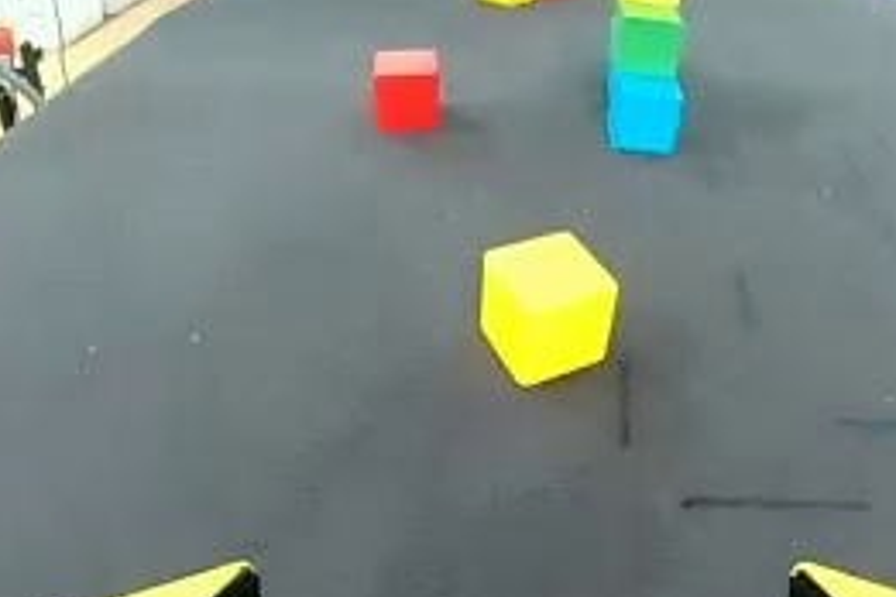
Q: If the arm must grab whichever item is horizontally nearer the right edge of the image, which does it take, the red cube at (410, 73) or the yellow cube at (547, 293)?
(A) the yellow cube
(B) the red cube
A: A
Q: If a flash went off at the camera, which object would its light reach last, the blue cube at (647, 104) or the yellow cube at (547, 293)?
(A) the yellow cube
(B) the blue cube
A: B
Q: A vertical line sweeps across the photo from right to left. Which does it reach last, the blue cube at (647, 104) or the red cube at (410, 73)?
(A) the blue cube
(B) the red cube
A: B
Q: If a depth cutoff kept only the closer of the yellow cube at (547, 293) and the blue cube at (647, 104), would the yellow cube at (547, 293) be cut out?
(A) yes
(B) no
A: B
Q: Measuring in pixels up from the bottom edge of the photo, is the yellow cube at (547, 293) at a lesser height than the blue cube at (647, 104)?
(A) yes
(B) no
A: A
